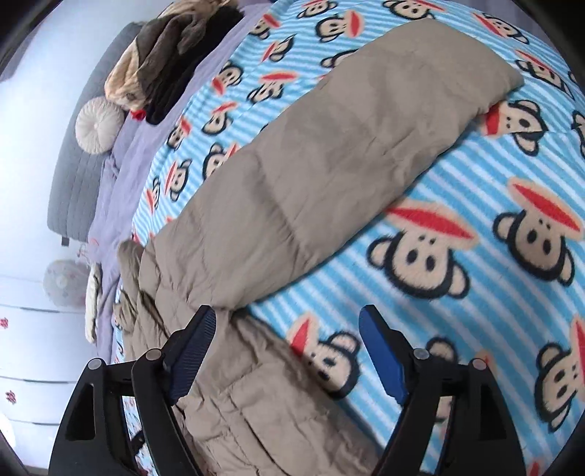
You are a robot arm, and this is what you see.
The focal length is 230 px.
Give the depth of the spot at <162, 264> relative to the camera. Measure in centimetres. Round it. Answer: 30 cm
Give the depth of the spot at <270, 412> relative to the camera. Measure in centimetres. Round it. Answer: 16 cm
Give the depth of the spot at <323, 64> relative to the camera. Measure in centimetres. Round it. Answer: 20 cm
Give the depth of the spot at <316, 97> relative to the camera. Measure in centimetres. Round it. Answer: 19 cm
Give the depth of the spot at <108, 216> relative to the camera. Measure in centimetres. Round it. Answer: 79 cm
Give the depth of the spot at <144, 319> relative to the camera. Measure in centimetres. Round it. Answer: 31 cm
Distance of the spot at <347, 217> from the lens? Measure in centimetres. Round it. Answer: 16 cm
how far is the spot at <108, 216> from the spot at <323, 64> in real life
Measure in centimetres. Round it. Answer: 105 cm
